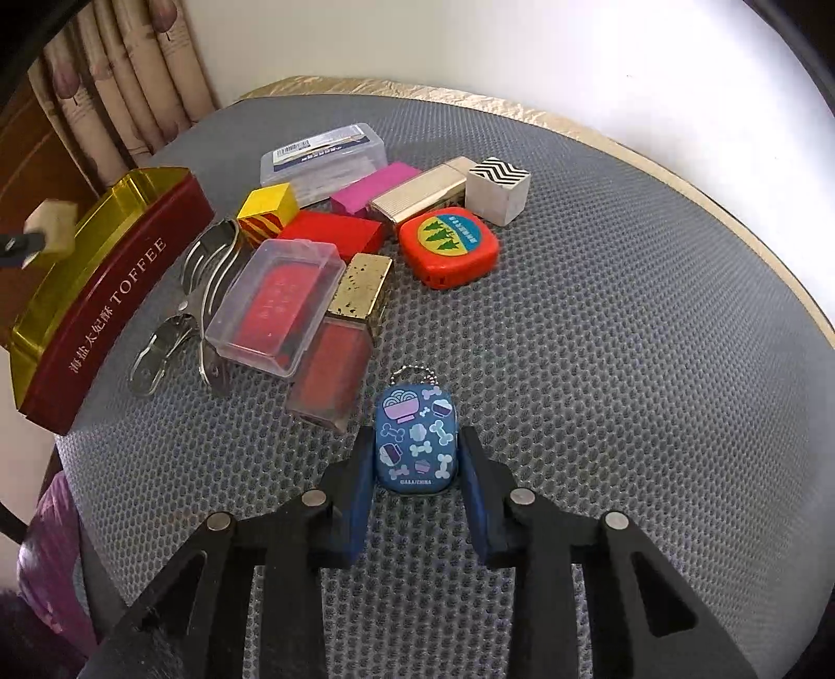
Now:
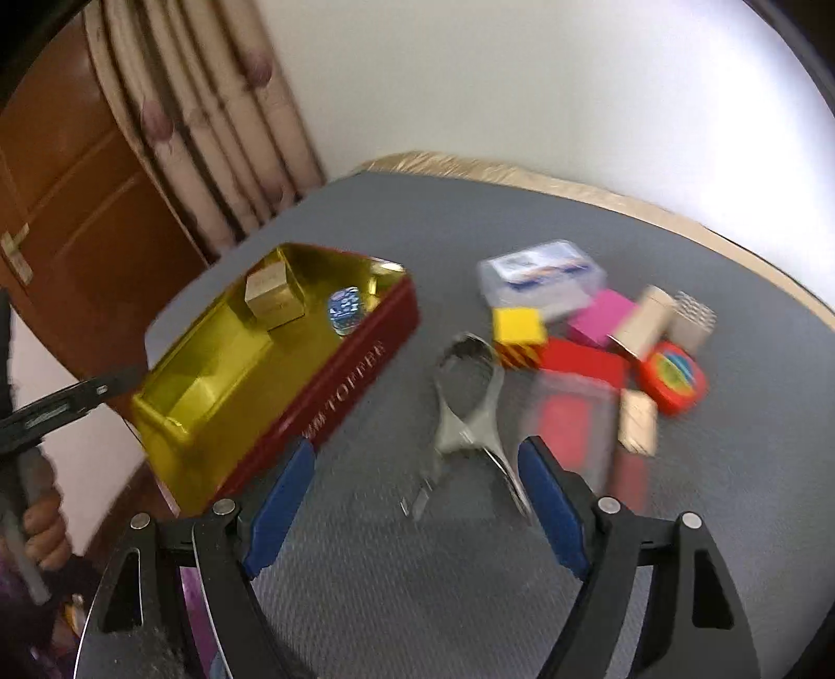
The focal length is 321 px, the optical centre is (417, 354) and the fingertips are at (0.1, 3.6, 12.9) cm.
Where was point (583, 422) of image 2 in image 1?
[298, 287]
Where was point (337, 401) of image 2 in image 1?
[121, 295]
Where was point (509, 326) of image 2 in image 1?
[253, 203]
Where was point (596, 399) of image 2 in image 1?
[319, 264]
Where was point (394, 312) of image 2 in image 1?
[174, 210]
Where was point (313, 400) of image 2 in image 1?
[96, 296]
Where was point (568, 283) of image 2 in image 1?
[337, 158]
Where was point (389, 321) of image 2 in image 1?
[169, 219]
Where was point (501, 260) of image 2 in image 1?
[283, 148]
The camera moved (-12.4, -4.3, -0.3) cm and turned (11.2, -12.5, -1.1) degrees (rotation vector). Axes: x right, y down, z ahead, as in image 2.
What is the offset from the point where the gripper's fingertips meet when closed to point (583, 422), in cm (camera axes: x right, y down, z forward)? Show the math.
Same point in image 1: (298, 287)
Lens distortion: too large to triangulate
Depth ≈ 16.2 cm
Right of the camera ≈ 9.5 cm
Down from the camera ≈ 3.8 cm
From the fingertips = (right, down, depth) - fingertips = (9.5, 3.8, 16.2) - (0.1, 3.6, 12.9) = (9.4, 0.2, 3.3) cm
Between the fingers? no
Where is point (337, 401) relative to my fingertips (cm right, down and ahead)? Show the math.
Same point in image 1: (121, 295)
Lens distortion: too large to triangulate
Depth ≈ 20.8 cm
Right of the camera = (x - centre x) * depth / focal length = (337 - 417) * 20.8 / 321 = -5.2 cm
Down from the camera = (y - centre y) * depth / focal length = (401 - 354) * 20.8 / 321 = 3.0 cm
From the fingertips = (right, down, depth) - fingertips = (-5.2, 3.0, 20.8) - (0.1, 3.6, 12.9) = (-5.3, -0.6, 7.9) cm
Between the fingers? no
